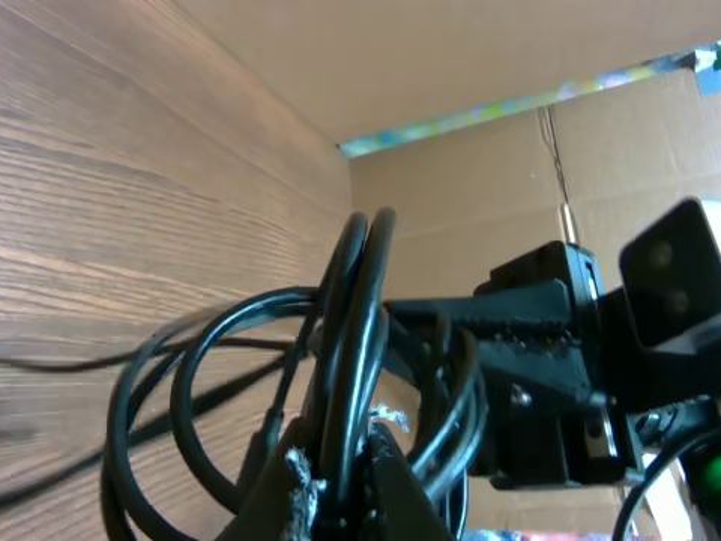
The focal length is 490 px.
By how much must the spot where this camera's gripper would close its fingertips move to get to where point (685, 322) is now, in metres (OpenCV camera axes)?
(0.108, -0.017, 0.063)

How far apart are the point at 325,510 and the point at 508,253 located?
973 mm

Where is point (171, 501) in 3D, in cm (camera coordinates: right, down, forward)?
(-19.3, 23.6, 49.2)

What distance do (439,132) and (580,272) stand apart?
0.940 m

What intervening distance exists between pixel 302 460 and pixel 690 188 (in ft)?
3.391

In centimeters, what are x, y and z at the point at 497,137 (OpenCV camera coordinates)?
(29.2, -28.3, 104.6)

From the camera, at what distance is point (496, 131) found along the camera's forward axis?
1.048 meters

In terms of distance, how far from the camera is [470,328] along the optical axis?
0.184 m

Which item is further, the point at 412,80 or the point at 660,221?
the point at 412,80

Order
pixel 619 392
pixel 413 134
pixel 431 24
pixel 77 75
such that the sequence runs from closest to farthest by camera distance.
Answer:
pixel 619 392 → pixel 77 75 → pixel 431 24 → pixel 413 134

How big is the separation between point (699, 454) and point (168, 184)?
1.791 feet

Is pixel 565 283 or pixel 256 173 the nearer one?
pixel 565 283

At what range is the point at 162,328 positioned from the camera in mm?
521

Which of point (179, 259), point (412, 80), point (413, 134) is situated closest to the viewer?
point (179, 259)

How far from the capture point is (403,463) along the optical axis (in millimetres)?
74

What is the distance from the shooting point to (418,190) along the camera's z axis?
109.5 centimetres

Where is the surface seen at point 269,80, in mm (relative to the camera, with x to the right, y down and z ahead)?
(-157, -329, 839)

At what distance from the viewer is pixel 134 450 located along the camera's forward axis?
46.1cm

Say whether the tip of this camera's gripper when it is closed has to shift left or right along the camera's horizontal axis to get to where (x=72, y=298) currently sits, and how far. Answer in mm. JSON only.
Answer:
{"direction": "left", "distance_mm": 253}

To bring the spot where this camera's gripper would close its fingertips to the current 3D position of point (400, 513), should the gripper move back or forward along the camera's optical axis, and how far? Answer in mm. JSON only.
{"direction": "back", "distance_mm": 35}

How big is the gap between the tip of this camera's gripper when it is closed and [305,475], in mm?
24

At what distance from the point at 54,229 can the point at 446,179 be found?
81.3cm

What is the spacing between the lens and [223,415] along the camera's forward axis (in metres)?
0.587

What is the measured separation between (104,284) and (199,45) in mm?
391

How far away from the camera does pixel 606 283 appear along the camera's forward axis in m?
0.924

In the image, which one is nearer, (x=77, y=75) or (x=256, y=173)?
(x=77, y=75)

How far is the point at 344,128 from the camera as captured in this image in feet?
3.418
